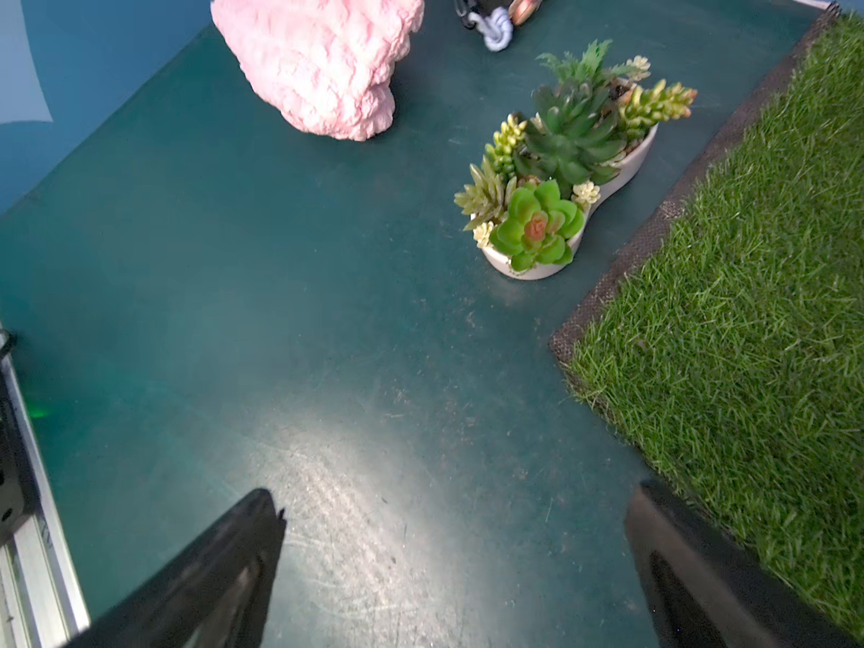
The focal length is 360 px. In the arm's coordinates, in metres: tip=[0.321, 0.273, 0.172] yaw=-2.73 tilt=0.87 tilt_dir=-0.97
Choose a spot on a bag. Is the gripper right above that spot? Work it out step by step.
Bag: pixel (318, 61)
Spot straight below the gripper: (502, 490)
Gap right in the picture ≈ -0.129 m
Gap up in the picture ≈ 0.299 m
Picture right, in the arm's axes = (cos(yaw), sin(yaw)) = (cos(-2.73), sin(-2.73)) = (-0.916, -0.400)
Picture up, in the arm's axes = (-sin(yaw), cos(yaw)) = (0.400, -0.916)
Move = gap right · picture right + gap up · picture up = -0.129 · (-0.916, -0.400) + 0.299 · (0.400, -0.916) = (0.238, -0.222) m
New position = tip + move = (0.321, 0.273) + (0.238, -0.222) = (0.559, 0.051) m
Length of the move = √(0.238² + (-0.222)²) = 0.325 m
Lined up (within 0.02 m)? 0.325 ≥ 0.02, so no
